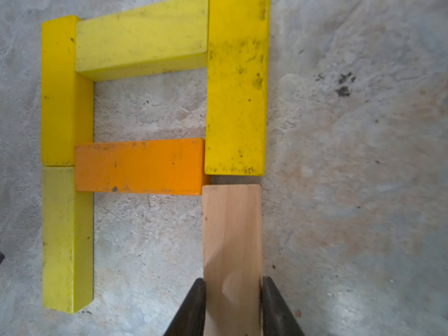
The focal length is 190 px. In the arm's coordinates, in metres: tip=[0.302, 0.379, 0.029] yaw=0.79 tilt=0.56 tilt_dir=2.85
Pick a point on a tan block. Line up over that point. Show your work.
Tan block: at (231, 227)
Where the gripper would land: (232, 285)
Gap right in the picture: about 0.001 m
Gap up in the picture: about 0.028 m
Picture right, in the arm's axes = (cos(yaw), sin(yaw)) = (cos(0.79), sin(0.79)) = (0.704, 0.710)
Picture up, in the arm's axes = (-sin(yaw), cos(yaw)) = (-0.710, 0.704)
Move = gap right * picture right + gap up * picture up = 0.001 * (0.704, 0.710) + 0.028 * (-0.710, 0.704) = (-0.019, 0.020) m
New position = tip + move = (0.302, 0.379) + (-0.019, 0.020) = (0.283, 0.399) m
Distance to move = sqrt((-0.019)^2 + 0.020^2) = 0.028 m
Lined up to begin with (within 0.02 m)? 0.028 >= 0.02, so no
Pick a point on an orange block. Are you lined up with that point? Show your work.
Orange block: at (139, 165)
Where the gripper would land: (232, 285)
Gap right in the picture: about -0.055 m
Gap up in the picture: about 0.057 m
Picture right, in the arm's axes = (cos(yaw), sin(yaw)) = (cos(0.79), sin(0.79)) = (0.704, 0.710)
Picture up, in the arm's axes = (-sin(yaw), cos(yaw)) = (-0.710, 0.704)
Move = gap right * picture right + gap up * picture up = -0.055 * (0.704, 0.710) + 0.057 * (-0.710, 0.704) = (-0.079, 0.001) m
New position = tip + move = (0.302, 0.379) + (-0.079, 0.001) = (0.223, 0.380) m
Distance to move = sqrt((-0.079)^2 + 0.001^2) = 0.079 m
Lined up (within 0.02 m)? 0.079 >= 0.02, so no
